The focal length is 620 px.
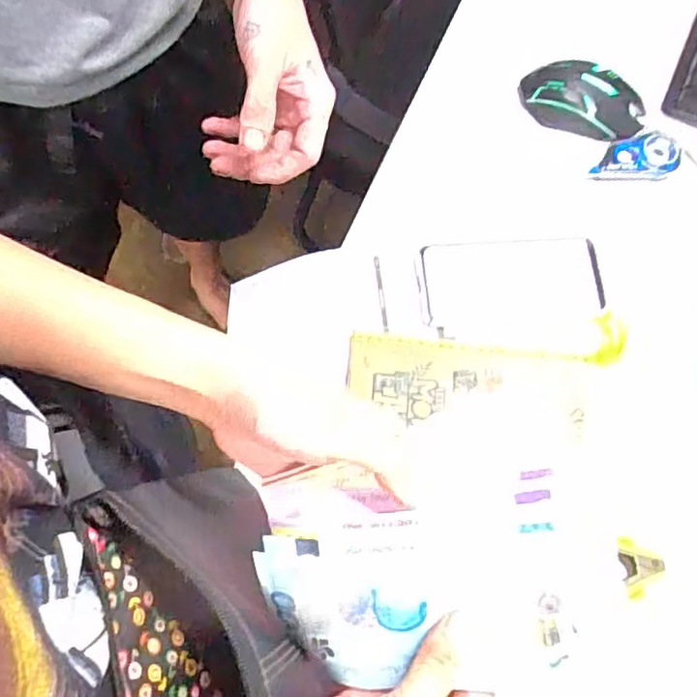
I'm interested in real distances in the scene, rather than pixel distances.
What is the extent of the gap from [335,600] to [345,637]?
0.062 ft

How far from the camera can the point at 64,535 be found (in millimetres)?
279

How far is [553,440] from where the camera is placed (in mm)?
475

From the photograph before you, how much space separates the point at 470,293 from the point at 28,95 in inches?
16.49

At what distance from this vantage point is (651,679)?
0.426 meters

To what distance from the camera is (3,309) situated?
28.4 cm

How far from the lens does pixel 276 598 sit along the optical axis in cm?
29.7

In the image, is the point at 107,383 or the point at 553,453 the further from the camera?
the point at 553,453

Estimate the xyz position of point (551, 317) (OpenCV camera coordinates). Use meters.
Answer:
(0.172, -0.027, 0.526)

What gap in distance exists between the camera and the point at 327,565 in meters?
0.286

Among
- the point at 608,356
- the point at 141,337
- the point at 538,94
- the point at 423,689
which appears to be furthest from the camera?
the point at 538,94

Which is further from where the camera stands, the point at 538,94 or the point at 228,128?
the point at 538,94

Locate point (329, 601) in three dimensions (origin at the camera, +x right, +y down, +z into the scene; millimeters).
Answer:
(-9, 118, 288)

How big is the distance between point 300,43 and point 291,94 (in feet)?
0.111

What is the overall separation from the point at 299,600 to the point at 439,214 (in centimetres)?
36.4

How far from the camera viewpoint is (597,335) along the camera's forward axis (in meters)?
0.525

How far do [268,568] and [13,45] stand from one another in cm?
44.7

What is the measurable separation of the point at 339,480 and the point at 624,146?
1.512 feet

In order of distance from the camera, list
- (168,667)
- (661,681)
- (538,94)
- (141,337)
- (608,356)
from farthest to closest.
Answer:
(538,94) > (608,356) > (661,681) > (168,667) > (141,337)

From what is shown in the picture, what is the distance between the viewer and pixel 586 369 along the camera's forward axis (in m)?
0.523

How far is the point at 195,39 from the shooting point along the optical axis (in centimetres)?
58.9

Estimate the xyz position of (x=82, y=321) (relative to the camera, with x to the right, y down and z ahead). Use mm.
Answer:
(-123, -12, 287)

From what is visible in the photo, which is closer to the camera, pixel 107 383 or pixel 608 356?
pixel 107 383
